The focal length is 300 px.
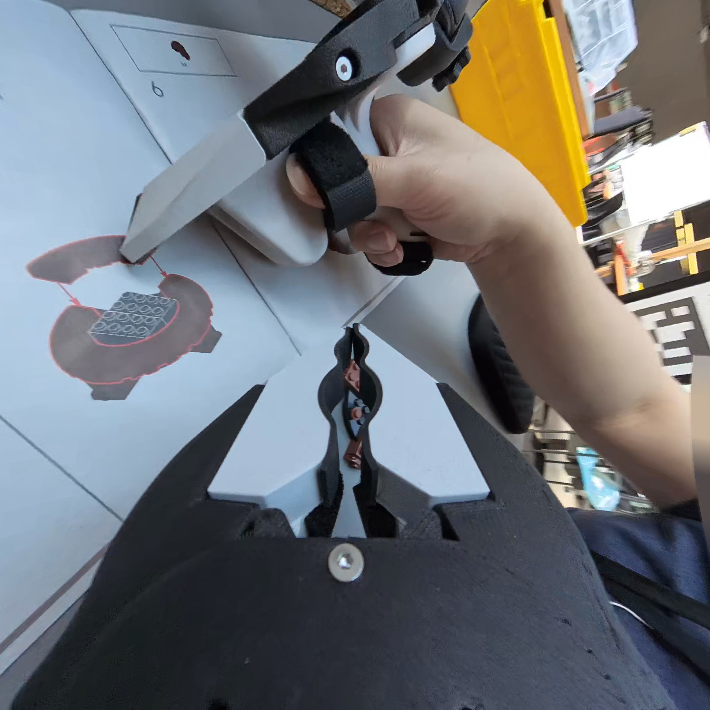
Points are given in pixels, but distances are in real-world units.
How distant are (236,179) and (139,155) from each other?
5.8cm

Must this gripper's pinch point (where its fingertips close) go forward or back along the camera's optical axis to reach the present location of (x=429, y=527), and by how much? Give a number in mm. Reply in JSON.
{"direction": "back", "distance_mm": 95}

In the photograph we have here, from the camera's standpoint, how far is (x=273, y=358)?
0.157 m

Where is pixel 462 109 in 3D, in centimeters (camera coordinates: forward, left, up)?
(39.6, -14.3, 32.7)

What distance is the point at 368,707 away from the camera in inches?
1.46

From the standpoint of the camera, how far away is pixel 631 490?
211.8 centimetres

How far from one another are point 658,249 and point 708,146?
9.298 feet

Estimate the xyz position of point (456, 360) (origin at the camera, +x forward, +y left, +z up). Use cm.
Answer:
(30.6, -10.4, -0.6)

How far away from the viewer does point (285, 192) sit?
0.403 feet

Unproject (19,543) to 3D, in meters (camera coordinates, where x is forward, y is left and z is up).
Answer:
(0.087, 0.098, -0.055)

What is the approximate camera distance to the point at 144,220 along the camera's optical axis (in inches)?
4.12

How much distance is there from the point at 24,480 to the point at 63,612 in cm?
4.3

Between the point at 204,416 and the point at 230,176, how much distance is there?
9.3 cm

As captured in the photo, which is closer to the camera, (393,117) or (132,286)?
(132,286)

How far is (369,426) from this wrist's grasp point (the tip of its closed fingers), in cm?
8.0

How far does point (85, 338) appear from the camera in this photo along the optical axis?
10.2cm

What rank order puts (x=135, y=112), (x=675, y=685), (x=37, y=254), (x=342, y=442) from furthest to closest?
(x=675, y=685), (x=342, y=442), (x=135, y=112), (x=37, y=254)

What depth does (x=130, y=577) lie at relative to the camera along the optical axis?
0.052m

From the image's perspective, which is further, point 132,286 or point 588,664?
point 132,286

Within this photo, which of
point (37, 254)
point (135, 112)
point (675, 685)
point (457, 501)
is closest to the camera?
point (457, 501)

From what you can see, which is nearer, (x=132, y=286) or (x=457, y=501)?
(x=457, y=501)

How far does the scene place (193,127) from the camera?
14.3 centimetres

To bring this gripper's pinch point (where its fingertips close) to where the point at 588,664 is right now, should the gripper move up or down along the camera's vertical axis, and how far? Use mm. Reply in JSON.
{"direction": "down", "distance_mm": 56}

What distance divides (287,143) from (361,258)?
0.389 ft

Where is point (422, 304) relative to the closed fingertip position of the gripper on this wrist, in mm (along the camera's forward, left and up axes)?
(119, -62, 32)

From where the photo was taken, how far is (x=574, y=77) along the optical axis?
3.652 ft

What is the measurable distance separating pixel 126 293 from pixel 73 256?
1.8 cm
